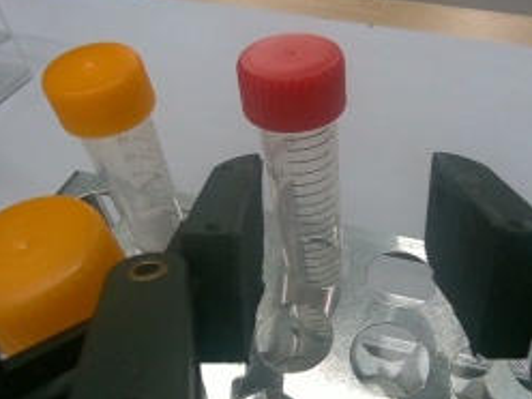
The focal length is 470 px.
Question: If you cropped inward from the left edge of this photo, which would be cut off first, the red cap near <292, 63> or the orange-capped tube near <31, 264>?
Answer: The orange-capped tube

Question: Would a left-to-right scan of this photo reach the red cap near <292, 63> before the orange-capped tube?
Answer: No

